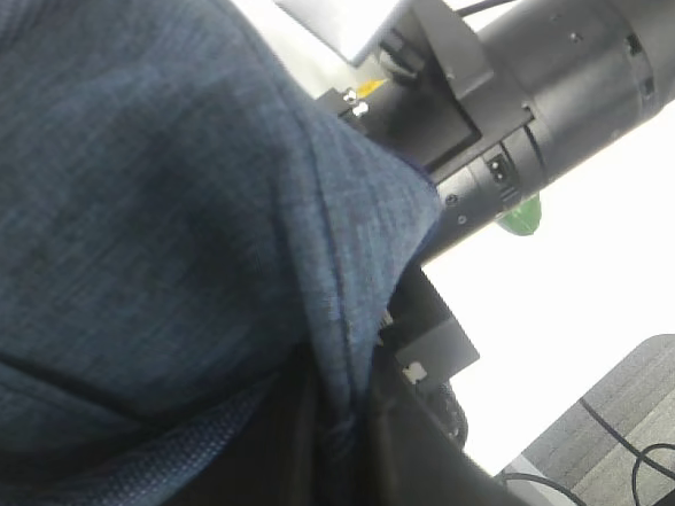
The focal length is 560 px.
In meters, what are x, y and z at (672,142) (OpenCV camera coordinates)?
(0.246, -0.081, 0.421)

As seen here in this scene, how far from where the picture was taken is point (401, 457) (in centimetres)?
7.8

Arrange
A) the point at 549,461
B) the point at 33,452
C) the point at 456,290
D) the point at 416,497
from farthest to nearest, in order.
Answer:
the point at 549,461, the point at 456,290, the point at 33,452, the point at 416,497

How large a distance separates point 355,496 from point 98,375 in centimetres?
7.0

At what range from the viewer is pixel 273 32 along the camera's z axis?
306 millimetres

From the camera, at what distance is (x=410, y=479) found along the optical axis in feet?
0.239

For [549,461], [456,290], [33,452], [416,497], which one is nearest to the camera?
[416,497]

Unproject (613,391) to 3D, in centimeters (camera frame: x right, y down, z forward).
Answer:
(65.4, 32.9, 137.2)

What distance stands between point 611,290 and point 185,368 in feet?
1.151

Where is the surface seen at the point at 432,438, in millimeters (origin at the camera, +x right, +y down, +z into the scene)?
(14, 27, 83)

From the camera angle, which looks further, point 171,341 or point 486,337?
point 486,337

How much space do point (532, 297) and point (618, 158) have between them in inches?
4.75

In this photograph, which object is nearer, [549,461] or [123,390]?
[123,390]

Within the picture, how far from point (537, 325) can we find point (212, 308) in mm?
295

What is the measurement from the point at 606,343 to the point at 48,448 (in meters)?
0.371

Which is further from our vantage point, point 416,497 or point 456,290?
point 456,290

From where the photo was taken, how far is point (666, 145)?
1.375 ft

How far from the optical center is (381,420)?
8.9cm

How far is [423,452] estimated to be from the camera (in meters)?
0.080

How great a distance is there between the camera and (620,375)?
137.9 centimetres

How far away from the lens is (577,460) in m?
1.338

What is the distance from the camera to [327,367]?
0.103 m

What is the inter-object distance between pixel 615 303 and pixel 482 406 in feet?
0.418
